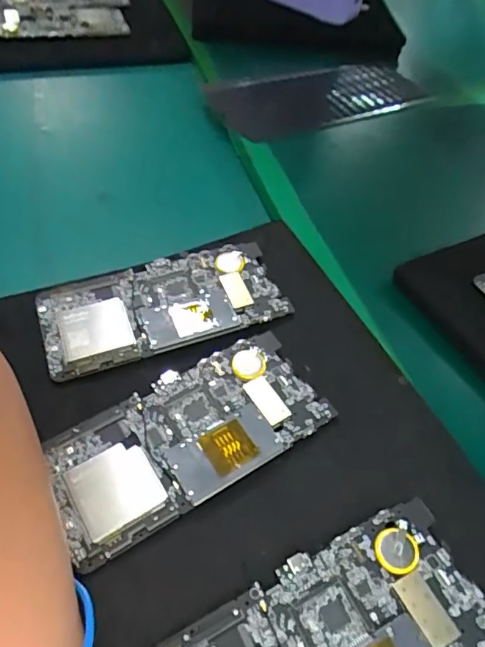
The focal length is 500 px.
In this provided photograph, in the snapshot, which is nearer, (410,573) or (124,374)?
(410,573)

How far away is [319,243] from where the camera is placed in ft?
1.333

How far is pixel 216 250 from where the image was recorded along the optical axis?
357mm

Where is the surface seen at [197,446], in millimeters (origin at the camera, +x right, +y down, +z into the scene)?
(-24, 66, 268)

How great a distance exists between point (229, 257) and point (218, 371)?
0.302 ft

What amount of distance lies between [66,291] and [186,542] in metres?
0.177

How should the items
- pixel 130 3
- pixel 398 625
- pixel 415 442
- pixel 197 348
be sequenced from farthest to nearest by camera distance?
pixel 130 3
pixel 197 348
pixel 415 442
pixel 398 625

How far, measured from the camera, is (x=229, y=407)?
285 mm

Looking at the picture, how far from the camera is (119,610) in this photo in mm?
228

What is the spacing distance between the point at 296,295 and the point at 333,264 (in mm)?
88

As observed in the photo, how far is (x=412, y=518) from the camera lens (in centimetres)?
25.0

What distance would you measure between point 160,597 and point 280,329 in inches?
6.58

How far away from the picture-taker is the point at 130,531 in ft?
0.794

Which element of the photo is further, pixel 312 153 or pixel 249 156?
pixel 312 153

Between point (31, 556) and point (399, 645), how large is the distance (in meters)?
0.157

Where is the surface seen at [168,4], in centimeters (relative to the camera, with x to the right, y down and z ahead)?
(-8.3, -35.8, 57.3)

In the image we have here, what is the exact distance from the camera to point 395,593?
22.9cm

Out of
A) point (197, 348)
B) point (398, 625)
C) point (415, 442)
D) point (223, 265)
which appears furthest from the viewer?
point (223, 265)

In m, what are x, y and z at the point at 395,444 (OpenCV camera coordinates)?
(0.084, 0.067, 0.278)

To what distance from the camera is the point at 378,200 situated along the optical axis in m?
0.609

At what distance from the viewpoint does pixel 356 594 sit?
0.230 m

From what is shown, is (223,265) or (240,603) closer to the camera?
(240,603)

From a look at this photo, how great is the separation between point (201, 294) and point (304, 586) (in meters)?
0.183
